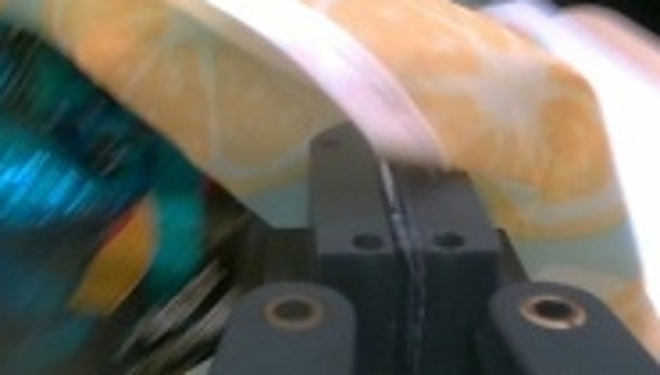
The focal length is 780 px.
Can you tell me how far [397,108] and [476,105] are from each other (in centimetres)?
1.4

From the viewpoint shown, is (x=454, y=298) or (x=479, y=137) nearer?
(x=454, y=298)

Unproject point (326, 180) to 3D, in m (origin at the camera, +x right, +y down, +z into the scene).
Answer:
(-0.001, -0.001, 0.097)

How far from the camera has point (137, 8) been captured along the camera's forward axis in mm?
119

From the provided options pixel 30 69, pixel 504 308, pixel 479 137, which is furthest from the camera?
pixel 30 69

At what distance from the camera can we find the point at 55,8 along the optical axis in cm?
12.4

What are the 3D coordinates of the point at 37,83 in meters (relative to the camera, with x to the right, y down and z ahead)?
(-0.055, -0.019, 0.143)

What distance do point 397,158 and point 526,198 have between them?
0.03 metres

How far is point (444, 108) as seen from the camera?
0.11 meters

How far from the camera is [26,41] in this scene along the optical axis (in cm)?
14.2

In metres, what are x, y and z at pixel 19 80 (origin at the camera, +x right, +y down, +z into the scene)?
(-0.058, -0.020, 0.142)

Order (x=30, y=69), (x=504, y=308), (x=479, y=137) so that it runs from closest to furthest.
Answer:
(x=504, y=308)
(x=479, y=137)
(x=30, y=69)

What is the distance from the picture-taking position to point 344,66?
105 millimetres

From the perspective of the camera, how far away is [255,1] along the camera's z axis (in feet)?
0.37

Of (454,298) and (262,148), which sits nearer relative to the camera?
(454,298)

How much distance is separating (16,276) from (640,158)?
14.65 inches

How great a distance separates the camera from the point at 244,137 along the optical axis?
0.12 meters

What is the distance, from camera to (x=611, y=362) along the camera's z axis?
67 mm

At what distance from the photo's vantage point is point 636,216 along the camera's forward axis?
1.279 feet

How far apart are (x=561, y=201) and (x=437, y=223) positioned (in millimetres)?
39

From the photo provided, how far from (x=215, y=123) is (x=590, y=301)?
6.6 cm
